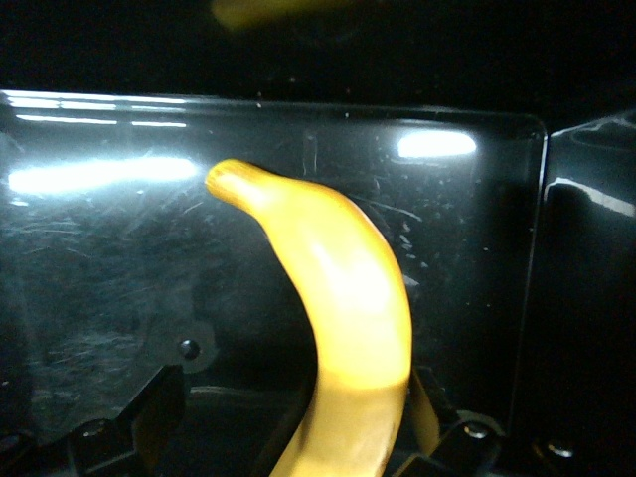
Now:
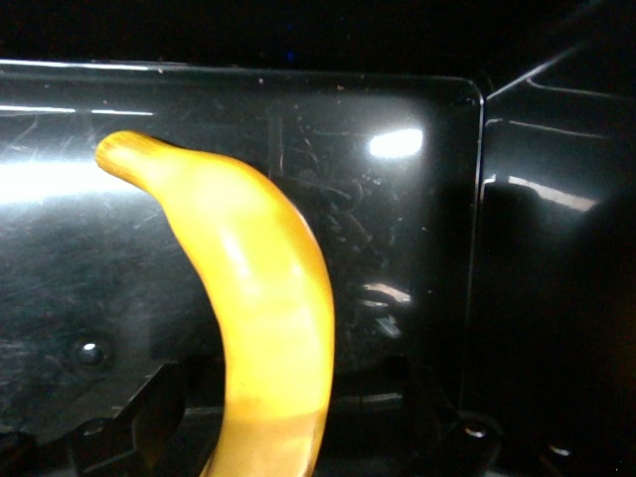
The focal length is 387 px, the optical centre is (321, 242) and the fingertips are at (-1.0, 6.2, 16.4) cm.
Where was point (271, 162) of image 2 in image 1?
[352, 187]
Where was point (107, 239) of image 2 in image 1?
[208, 251]
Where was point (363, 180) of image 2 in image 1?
[433, 204]
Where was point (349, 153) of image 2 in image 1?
[422, 180]
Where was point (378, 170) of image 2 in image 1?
[447, 196]
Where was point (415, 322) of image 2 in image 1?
[473, 332]
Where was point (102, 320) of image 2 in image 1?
[200, 319]
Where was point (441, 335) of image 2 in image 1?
[496, 344]
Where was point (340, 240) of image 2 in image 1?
[410, 257]
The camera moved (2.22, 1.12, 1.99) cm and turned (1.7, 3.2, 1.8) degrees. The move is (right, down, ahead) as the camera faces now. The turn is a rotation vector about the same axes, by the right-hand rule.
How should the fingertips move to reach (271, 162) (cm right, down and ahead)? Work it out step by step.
In image 1: (352, 187)
Lens distortion: small
Without the rotation = (352, 187) rotated by (-1.7, -3.2, -1.8) degrees = (329, 198)
Parallax in x = 329 − 271 = 58 px
Pixels from centre = 329 − 321 = 8 px
Depth = (focal length × move right − pixels from centre × move ahead) / parallax = (387 × 2.22 − 8 × 1.99) / 58 = (859.14 − 15.92) / 58 = 843.22 / 58 = 14.5 cm
Right of the camera = (x − centre x) × depth / focal length = (271 − 321) × 14.5 / 387 = -1.9 cm
Down from the camera = (y − centre y) × depth / focal length = (162 − 242) × 14.5 / 387 = -3.0 cm
Offset = (right, down, depth) − fingertips = (-1.9, -3.0, 14.5) − (-1.0, 6.2, 16.4) = (-0.9, -9.2, -1.9) cm
Between the fingers? no
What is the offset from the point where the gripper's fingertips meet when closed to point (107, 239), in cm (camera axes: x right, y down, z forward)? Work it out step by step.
In image 1: (208, 251)
Lens distortion: small
Without the rotation = (208, 251) rotated by (-1.7, -3.2, -1.8) degrees = (184, 267)
Parallax in x = 184 − 107 = 77 px
Pixels from centre = 184 − 321 = -137 px
Depth = (focal length × move right − pixels from centre × move ahead) / parallax = (387 × 2.22 − (-137) × 1.99) / 77 = (859.14 − (-272.63)) / 77 = 1131.77 / 77 = 14.7 cm
Right of the camera = (x − centre x) × depth / focal length = (107 − 321) × 14.7 / 387 = -8.1 cm
Down from the camera = (y − centre y) × depth / focal length = (239 − 242) × 14.7 / 387 = -0.1 cm
Offset = (right, down, depth) − fingertips = (-8.1, -0.1, 14.7) − (-1.0, 6.2, 16.4) = (-7.1, -6.3, -1.7) cm
Between the fingers? no
